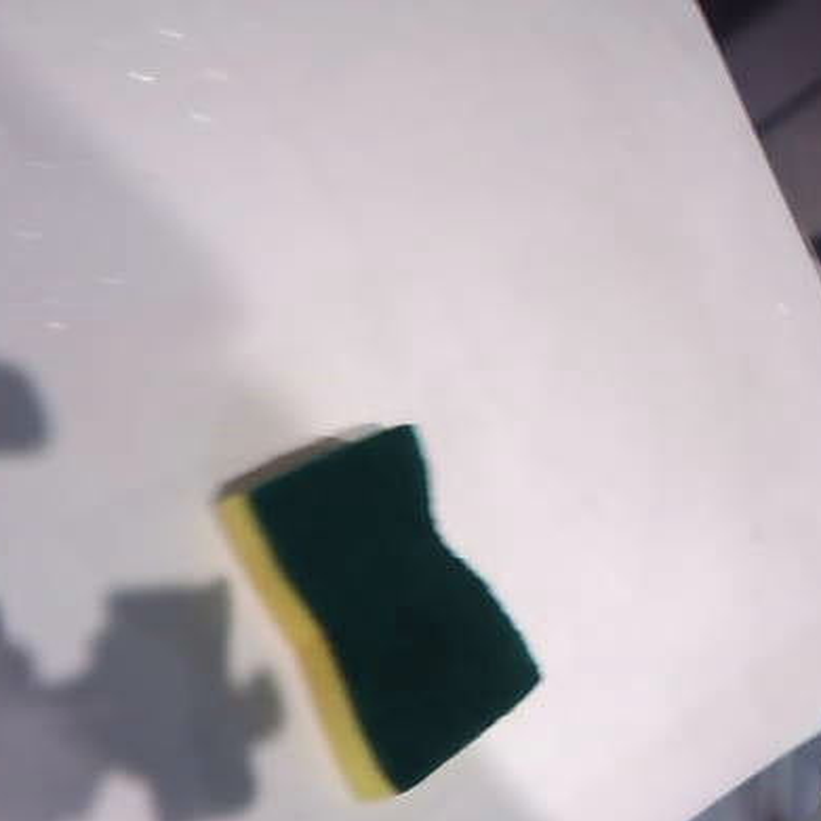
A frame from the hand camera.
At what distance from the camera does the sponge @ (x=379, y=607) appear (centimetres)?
29.8 cm or so.
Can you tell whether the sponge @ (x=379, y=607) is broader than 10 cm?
No.
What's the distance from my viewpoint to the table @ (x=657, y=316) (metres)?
Around 0.457 m.
